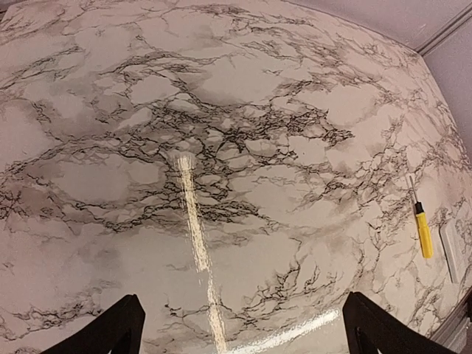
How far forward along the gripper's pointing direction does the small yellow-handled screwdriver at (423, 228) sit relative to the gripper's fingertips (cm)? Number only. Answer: 21.4
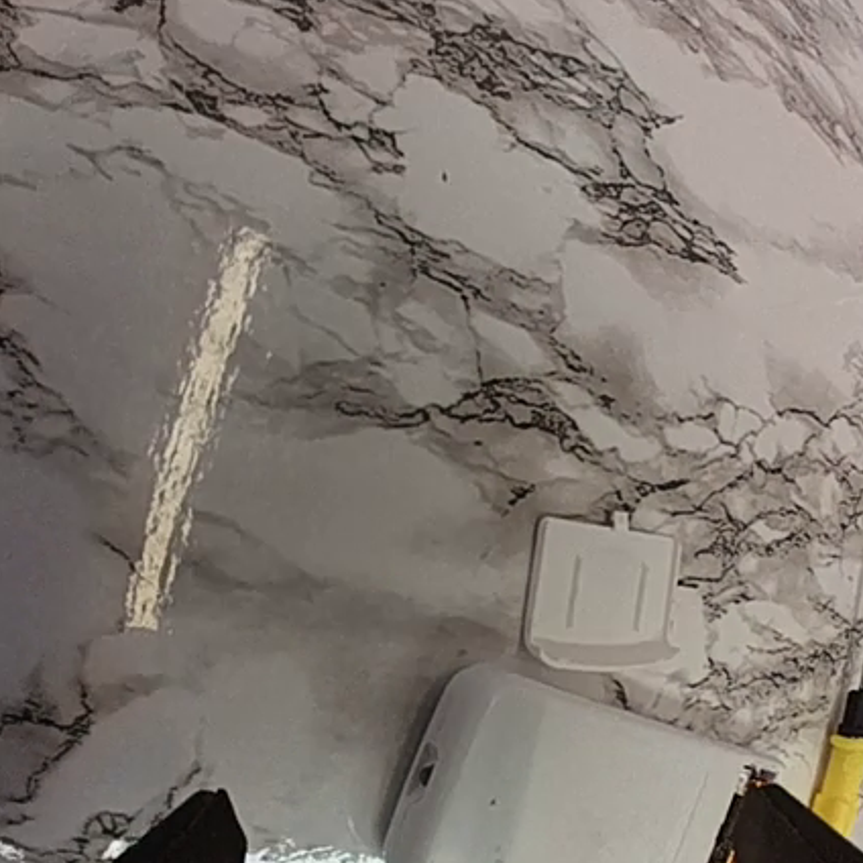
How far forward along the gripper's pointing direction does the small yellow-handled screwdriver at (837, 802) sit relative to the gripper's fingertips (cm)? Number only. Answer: 9.0
